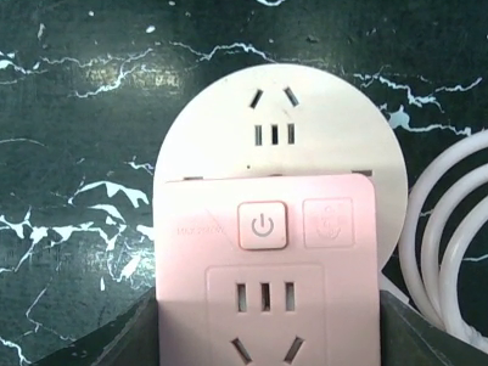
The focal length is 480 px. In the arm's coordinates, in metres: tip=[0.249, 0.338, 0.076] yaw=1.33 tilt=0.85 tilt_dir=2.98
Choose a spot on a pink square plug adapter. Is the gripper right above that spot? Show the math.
Pink square plug adapter: pixel (268, 259)
Spot straight below the gripper: (271, 299)
Error right in the picture ≈ 0.001 m
Error up in the picture ≈ 0.014 m
Picture right, in the arm's axes = (cos(yaw), sin(yaw)) = (cos(1.33), sin(1.33)) = (0.238, 0.971)
Picture up, in the arm's axes = (-sin(yaw), cos(yaw)) = (-0.971, 0.238)
Move = error right · picture right + error up · picture up = 0.001 · (0.238, 0.971) + 0.014 · (-0.971, 0.238) = (-0.013, 0.004) m
New position = tip + move = (0.249, 0.338) + (-0.013, 0.004) = (0.236, 0.342) m
Distance to move = √((-0.013)² + 0.004²) = 0.014 m
Lined up (within 0.02 m)? 0.014 < 0.02, so yes
